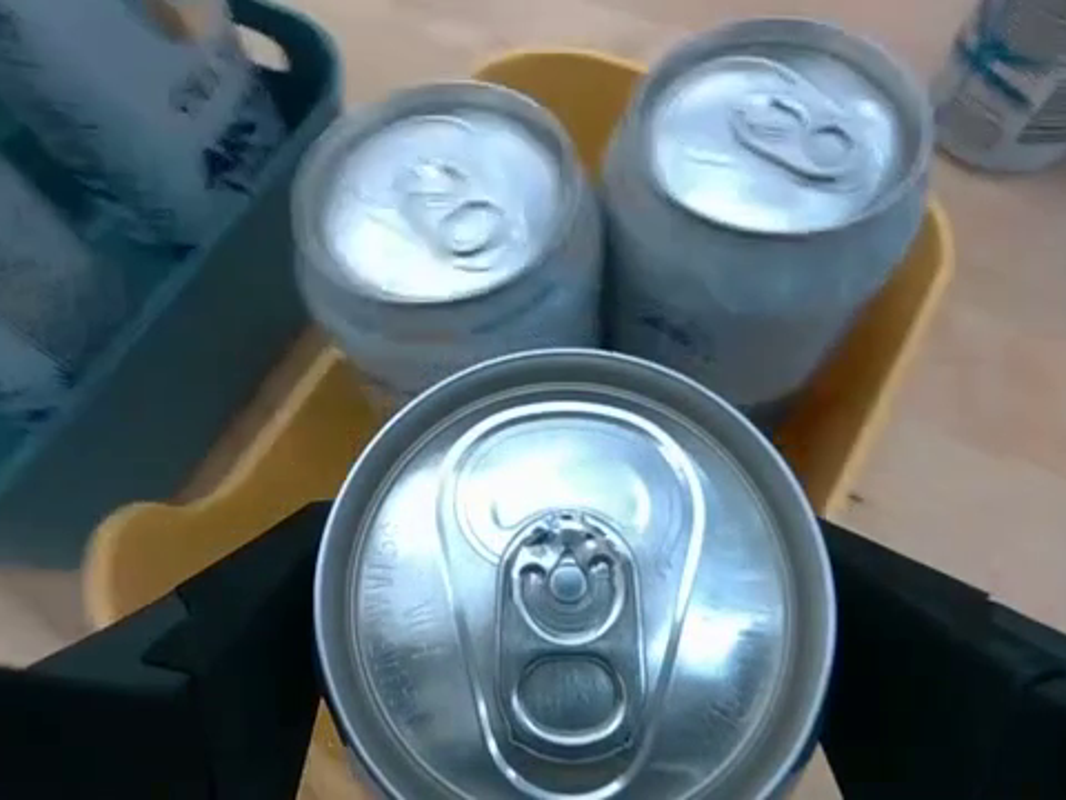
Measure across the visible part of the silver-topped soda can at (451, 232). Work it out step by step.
Actual span ≈ 6.0 cm
Edges: (301, 278), (590, 190)
Apparent span = sqrt((590 - 301)^2 + (278 - 190)^2) = 302 px
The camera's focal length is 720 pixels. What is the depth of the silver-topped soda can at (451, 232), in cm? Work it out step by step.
Depth = focal length * actual span / apparent span = 720 * 6.0 / 302 = 14.3 cm
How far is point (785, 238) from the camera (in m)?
0.128
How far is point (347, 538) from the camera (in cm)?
8.3
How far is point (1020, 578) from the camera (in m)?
0.213
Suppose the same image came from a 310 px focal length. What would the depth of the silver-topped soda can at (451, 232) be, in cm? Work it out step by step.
Depth = focal length * actual span / apparent span = 310 * 6.0 / 302 = 6.2 cm
